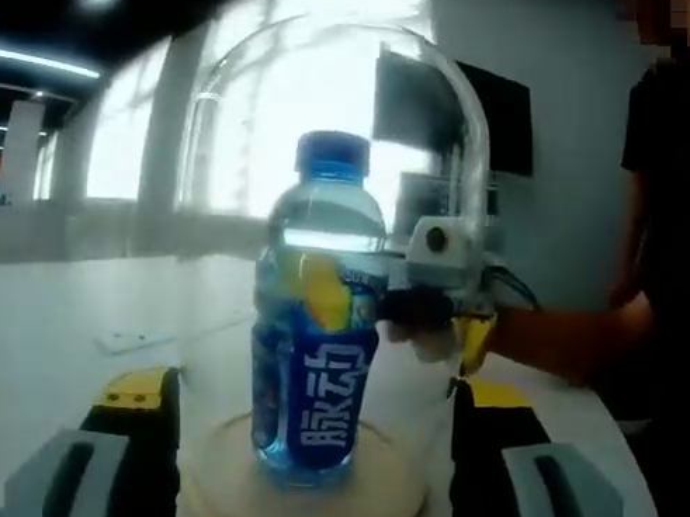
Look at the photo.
1. Estimate the distance from the camera to the Mizone bottle at pixel 316,316. Use a full sentence.
The distance from the camera to the Mizone bottle at pixel 316,316 is 127 millimeters.
2. Estimate the distance from the camera to pixel 189,458. Use a full sentence.
The distance from the camera to pixel 189,458 is 146 millimeters.
3. Estimate the distance from the camera to pixel 409,437. Use a full sentence.
The distance from the camera to pixel 409,437 is 226 millimeters.
4. Estimate the distance from the camera to pixel 152,107. Use a full sentence.
The distance from the camera to pixel 152,107 is 2223 millimeters.
5. Estimate the distance from the camera to pixel 321,491. Use a full sentence.
The distance from the camera to pixel 321,491 is 145 millimeters.
6. Estimate the distance from the camera to pixel 191,37. Use a full sentence.
The distance from the camera to pixel 191,37 is 2011 millimeters.
7. What's the depth of pixel 426,453 in this frame? Use a full sentence.
In this image, the depth of pixel 426,453 is roughly 205 millimeters.
8. Need depth of pixel 373,443 from the camera. Use a full sentence.
Seen from the camera, pixel 373,443 lies at a depth of 202 millimeters.
